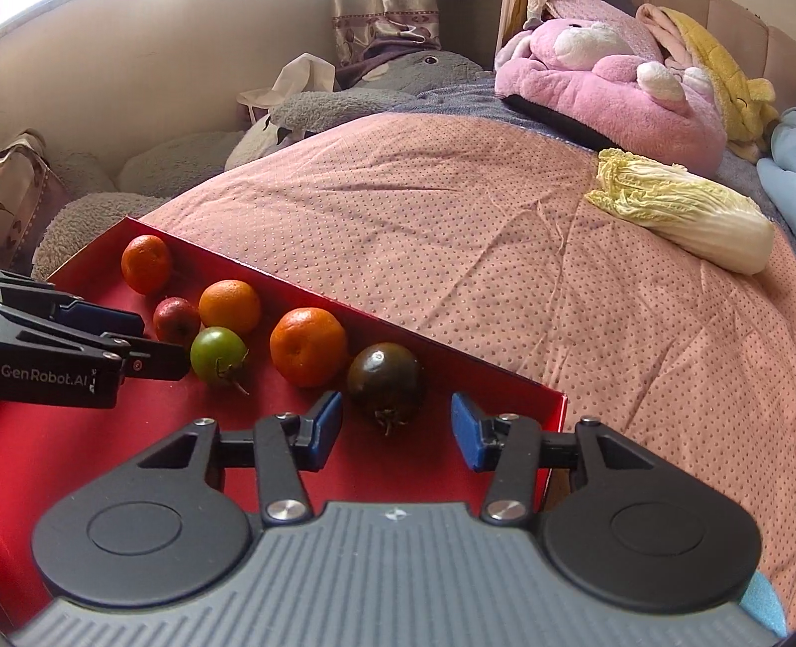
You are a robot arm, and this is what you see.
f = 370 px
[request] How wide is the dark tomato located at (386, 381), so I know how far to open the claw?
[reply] Around 36 millimeters
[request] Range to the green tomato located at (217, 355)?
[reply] Around 164 millimeters
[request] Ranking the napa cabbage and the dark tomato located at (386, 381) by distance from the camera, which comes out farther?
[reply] The napa cabbage
